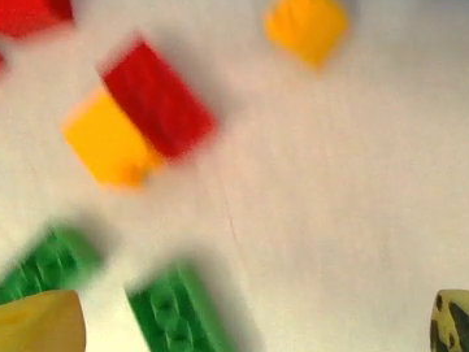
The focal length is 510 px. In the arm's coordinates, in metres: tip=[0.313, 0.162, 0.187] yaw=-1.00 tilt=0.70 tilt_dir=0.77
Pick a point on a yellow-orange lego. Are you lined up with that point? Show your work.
Yellow-orange lego: pixel (308, 20)
Spot straight below the gripper: (313, 269)
Offset right in the picture ≈ 0.005 m
Offset up in the picture ≈ 0.119 m
Picture right, in the arm's axes = (cos(yaw), sin(yaw)) = (cos(-1.00), sin(-1.00)) = (0.540, -0.841)
Picture up, in the arm's axes = (-sin(yaw), cos(yaw)) = (0.841, 0.540)
Move = offset right × picture right + offset up × picture up = 0.005 × (0.540, -0.841) + 0.119 × (0.841, 0.540) = (0.103, 0.060) m
Target = tip + move = (0.313, 0.162) + (0.103, 0.060) = (0.416, 0.222) m
Length of the move = √(0.103² + 0.060²) = 0.119 m
Lined up (within 0.02 m)? 0.119 ≥ 0.02, so no
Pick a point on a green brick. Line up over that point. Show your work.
Green brick: pixel (186, 338)
Spot straight below the gripper: (313, 269)
Offset right in the picture ≈ -0.060 m
Offset up in the picture ≈ -0.031 m
Picture right, in the arm's axes = (cos(yaw), sin(yaw)) = (cos(-1.00), sin(-1.00)) = (0.540, -0.841)
Picture up, in the arm's axes = (-sin(yaw), cos(yaw)) = (0.841, 0.540)
Move = offset right × picture right + offset up × picture up = -0.060 × (0.540, -0.841) + (-0.031) × (0.841, 0.540) = (-0.058, 0.034) m
Target = tip + move = (0.313, 0.162) + (-0.058, 0.034) = (0.255, 0.196) m
Length of the move = √((-0.058)² + 0.034²) = 0.067 m
Lined up before moving (within 0.02 m)? 0.067 ≥ 0.02, so no
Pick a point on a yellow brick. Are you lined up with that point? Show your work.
Yellow brick: pixel (100, 133)
Spot straight below the gripper: (313, 269)
Offset right in the picture ≈ -0.101 m
Offset up in the picture ≈ 0.068 m
Picture right, in the arm's axes = (cos(yaw), sin(yaw)) = (cos(-1.00), sin(-1.00)) = (0.540, -0.841)
Picture up, in the arm's axes = (-sin(yaw), cos(yaw)) = (0.841, 0.540)
Move = offset right × picture right + offset up × picture up = -0.101 × (0.540, -0.841) + 0.068 × (0.841, 0.540) = (0.003, 0.122) m
Target = tip + move = (0.313, 0.162) + (0.003, 0.122) = (0.316, 0.284) m
Length of the move = √(0.003² + 0.122²) = 0.122 m
Lined up (within 0.02 m)? 0.122 ≥ 0.02, so no
